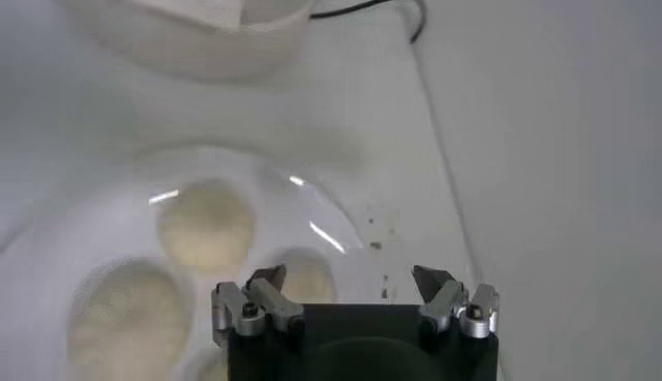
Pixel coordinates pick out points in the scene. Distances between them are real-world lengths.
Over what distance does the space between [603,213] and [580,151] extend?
0.221ft

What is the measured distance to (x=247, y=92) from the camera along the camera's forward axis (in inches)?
14.69

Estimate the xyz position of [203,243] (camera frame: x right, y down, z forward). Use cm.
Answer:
(-12.2, 4.8, 31.2)

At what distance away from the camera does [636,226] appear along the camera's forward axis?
0.311m

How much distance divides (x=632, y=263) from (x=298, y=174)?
33.1cm

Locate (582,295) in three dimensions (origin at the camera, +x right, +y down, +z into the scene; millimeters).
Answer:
(263, 110, 356)

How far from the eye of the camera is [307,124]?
1.289 feet

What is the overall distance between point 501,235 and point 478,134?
14.5 cm

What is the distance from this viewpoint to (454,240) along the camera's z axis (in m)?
0.435

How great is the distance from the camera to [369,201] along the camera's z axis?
1.316 ft

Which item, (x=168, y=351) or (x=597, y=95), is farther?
(x=597, y=95)

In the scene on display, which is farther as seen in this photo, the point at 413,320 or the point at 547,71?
the point at 547,71

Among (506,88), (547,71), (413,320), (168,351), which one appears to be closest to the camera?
(413,320)

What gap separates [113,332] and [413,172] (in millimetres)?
353

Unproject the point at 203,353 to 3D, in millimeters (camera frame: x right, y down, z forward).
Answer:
(-114, 140, 292)

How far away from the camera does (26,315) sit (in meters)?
0.243

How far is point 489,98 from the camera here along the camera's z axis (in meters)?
0.461

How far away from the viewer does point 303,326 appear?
0.479ft

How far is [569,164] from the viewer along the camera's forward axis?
366mm

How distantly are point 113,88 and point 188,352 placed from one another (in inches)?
9.95

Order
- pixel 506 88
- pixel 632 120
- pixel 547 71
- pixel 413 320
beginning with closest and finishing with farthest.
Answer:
pixel 413 320, pixel 632 120, pixel 547 71, pixel 506 88

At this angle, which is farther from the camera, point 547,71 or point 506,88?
point 506,88

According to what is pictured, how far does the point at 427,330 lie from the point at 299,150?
0.269 metres
